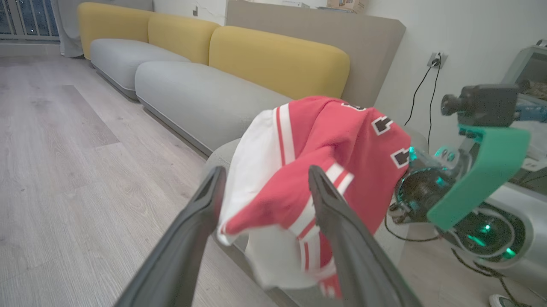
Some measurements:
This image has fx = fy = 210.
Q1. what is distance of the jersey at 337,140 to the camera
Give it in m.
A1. About 0.157 m.

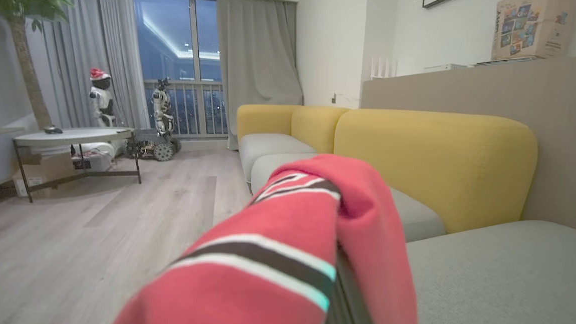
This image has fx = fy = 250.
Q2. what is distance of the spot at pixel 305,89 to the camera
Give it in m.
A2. About 3.268 m.

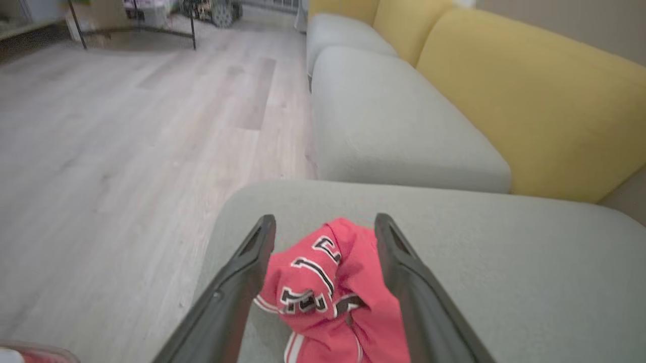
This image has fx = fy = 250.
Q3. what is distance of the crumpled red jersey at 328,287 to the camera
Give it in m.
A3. About 0.236 m.

